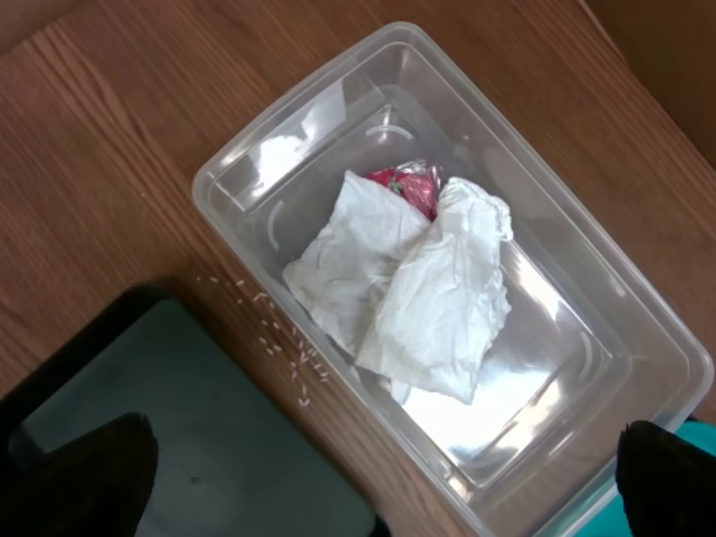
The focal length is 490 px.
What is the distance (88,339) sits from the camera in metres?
0.366

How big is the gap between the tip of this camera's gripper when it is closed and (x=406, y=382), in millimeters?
250

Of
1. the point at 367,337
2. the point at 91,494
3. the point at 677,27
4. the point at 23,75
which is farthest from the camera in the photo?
the point at 23,75

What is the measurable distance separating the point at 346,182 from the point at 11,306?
280 mm

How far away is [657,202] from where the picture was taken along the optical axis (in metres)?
0.414

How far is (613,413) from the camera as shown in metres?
0.389

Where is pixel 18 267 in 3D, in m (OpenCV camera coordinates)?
(-0.267, -0.001, 0.397)

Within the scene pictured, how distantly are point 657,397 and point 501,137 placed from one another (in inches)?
9.83

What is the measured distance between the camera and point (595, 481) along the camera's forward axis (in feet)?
1.241

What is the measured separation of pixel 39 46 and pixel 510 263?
433mm

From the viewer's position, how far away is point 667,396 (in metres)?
0.317

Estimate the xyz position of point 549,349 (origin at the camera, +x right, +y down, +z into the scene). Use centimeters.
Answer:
(16.0, 6.8, 39.5)

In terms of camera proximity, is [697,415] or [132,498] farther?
[697,415]

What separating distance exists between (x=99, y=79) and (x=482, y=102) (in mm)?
319

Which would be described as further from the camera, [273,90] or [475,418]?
[273,90]

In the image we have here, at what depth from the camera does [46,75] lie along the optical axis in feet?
1.366

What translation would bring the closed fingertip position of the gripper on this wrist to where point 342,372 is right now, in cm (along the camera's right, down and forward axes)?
(-1.5, 3.1, 21.2)

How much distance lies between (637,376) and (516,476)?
12.9 cm

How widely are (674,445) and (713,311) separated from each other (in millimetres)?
418

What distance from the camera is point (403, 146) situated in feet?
1.338

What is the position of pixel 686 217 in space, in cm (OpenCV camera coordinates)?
(29.5, -4.6, 41.3)

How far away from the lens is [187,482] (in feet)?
1.245

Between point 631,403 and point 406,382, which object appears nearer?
point 406,382

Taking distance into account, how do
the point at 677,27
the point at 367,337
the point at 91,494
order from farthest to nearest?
1. the point at 677,27
2. the point at 367,337
3. the point at 91,494

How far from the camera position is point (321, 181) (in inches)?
15.84

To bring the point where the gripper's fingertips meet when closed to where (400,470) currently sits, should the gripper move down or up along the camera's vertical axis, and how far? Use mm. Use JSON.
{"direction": "down", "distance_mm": 128}

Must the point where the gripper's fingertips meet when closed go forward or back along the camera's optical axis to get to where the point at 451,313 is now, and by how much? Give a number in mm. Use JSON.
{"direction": "forward", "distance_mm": 245}
